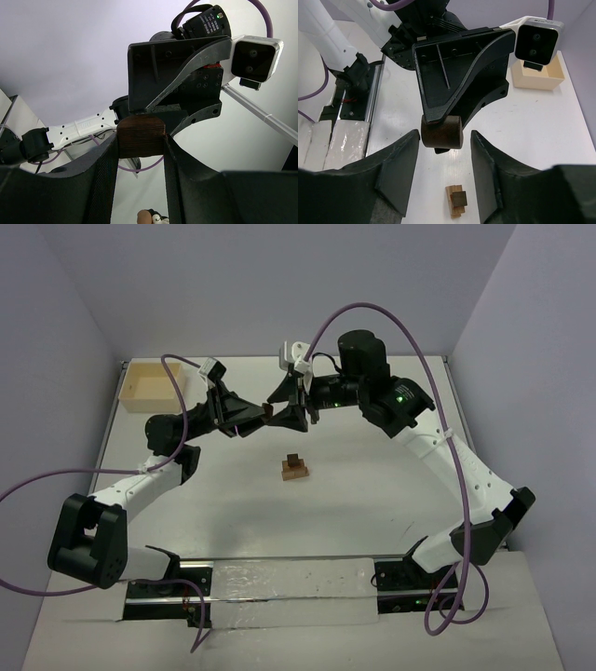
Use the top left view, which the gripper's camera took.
Does the gap between the lens and the dark brown wood block at column 141, row 135 exceed 200 mm? -> No
distance from camera to pixel column 26, row 102? -> 720 mm
Quick one: depth of pixel column 153, row 151? -> 139 mm
